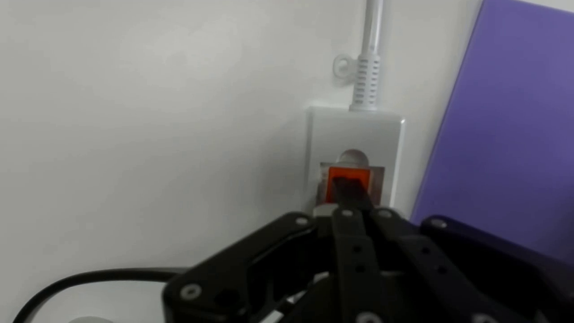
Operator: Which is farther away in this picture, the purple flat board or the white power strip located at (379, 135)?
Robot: purple flat board
